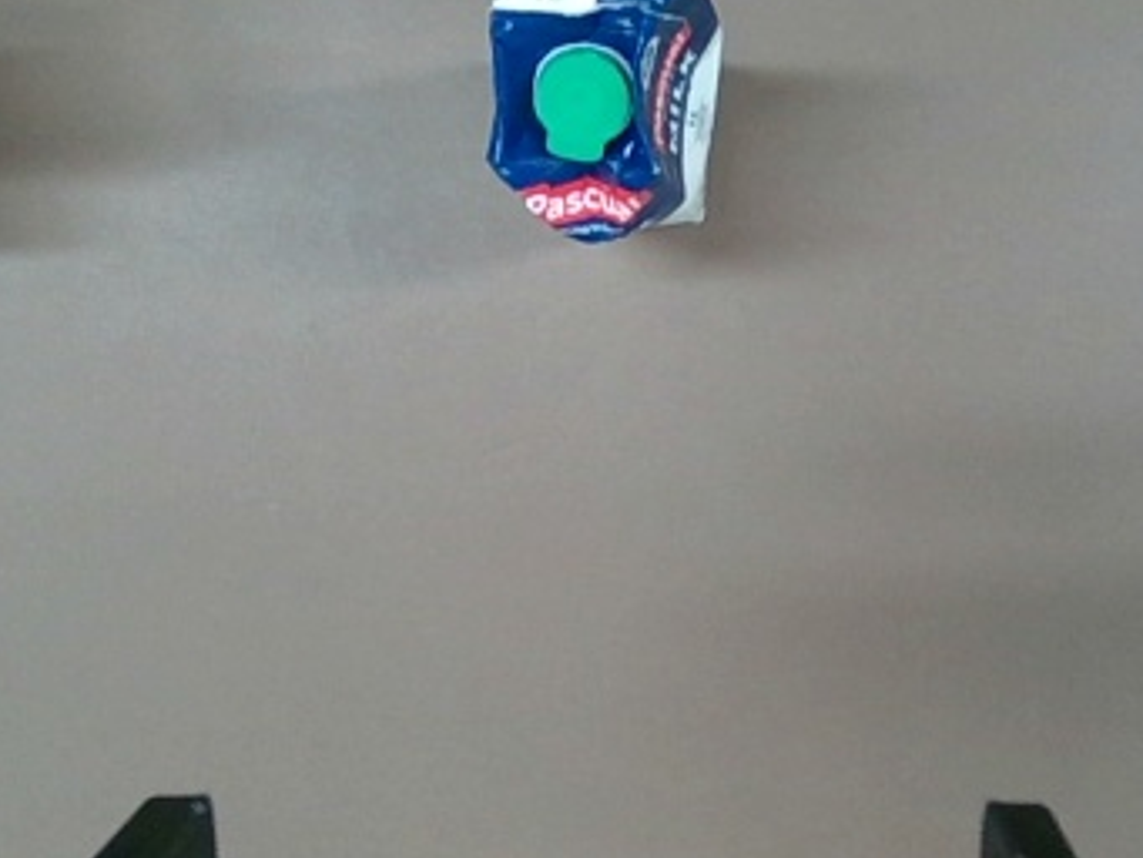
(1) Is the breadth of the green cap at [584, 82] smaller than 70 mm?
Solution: yes
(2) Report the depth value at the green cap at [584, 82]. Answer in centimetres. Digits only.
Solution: 41.3
